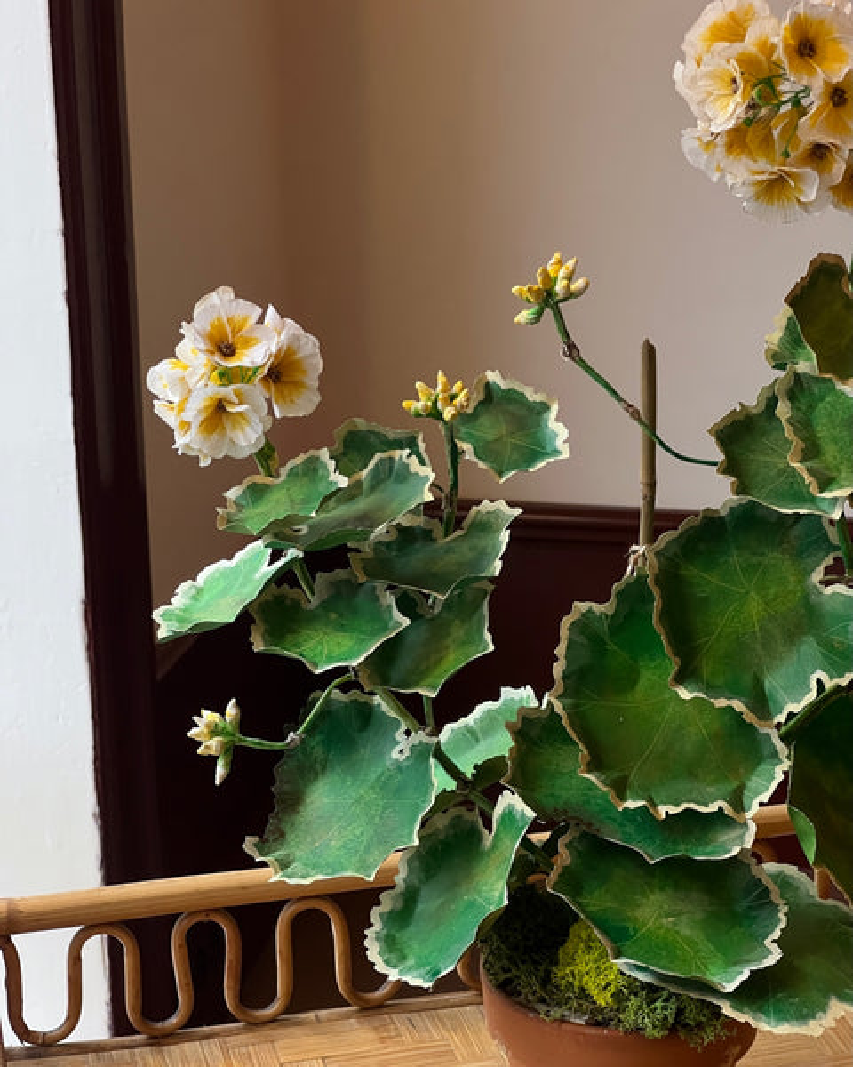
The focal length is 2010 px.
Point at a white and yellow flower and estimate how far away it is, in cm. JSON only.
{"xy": [292, 367], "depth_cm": 102.6}
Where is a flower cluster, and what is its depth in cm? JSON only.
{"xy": [233, 377], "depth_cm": 100.3}
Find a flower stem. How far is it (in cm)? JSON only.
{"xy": [612, 390], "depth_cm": 100.1}
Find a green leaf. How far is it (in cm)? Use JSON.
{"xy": [596, 808], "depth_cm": 101.4}
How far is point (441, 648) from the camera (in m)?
1.009
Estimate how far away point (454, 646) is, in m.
1.006
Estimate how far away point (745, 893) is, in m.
1.016
